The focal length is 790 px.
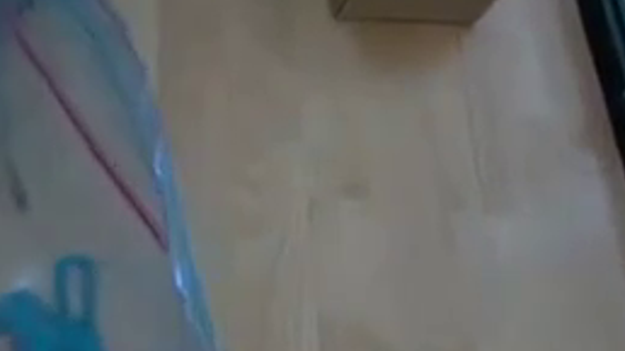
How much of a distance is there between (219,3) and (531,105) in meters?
0.21

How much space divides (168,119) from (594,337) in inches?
10.60

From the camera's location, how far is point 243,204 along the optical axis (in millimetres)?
433

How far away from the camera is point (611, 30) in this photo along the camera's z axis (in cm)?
59.8

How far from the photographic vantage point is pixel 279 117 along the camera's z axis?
0.47 meters

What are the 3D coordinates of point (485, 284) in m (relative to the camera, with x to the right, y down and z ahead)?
(0.094, 0.062, 0.465)

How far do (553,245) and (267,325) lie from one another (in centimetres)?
19.2

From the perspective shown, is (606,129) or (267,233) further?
(606,129)

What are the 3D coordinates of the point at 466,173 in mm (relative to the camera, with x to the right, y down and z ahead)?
(89, 0, 505)

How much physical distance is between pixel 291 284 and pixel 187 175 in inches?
3.21

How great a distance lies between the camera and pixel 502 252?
0.48 m

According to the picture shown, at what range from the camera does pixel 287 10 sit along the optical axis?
522mm

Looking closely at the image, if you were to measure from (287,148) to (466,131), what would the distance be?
0.403 feet

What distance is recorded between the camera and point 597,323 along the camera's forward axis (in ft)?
1.58

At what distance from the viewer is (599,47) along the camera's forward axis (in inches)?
23.70

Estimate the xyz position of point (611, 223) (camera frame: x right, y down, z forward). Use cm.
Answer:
(17.8, 3.2, 52.6)

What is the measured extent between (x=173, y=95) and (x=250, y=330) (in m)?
0.15

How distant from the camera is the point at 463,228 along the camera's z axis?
1.578ft

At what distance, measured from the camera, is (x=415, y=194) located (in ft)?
1.58
